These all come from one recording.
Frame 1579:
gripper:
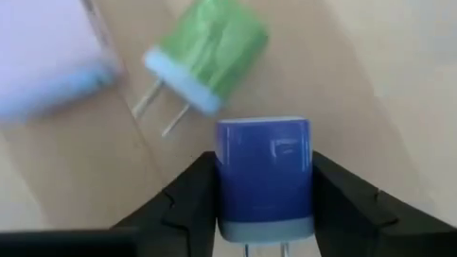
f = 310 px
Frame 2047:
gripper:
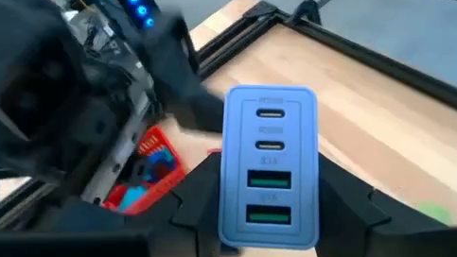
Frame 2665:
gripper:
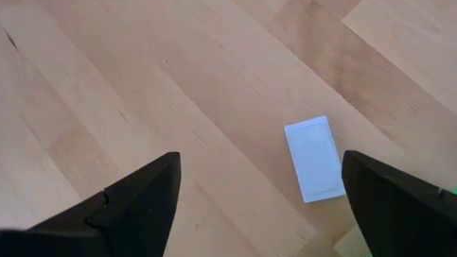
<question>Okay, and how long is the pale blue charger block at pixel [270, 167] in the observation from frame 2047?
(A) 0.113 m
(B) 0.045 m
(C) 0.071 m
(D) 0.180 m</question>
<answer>B</answer>
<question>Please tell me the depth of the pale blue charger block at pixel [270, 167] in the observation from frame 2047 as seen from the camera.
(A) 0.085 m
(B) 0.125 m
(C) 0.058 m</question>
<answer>A</answer>
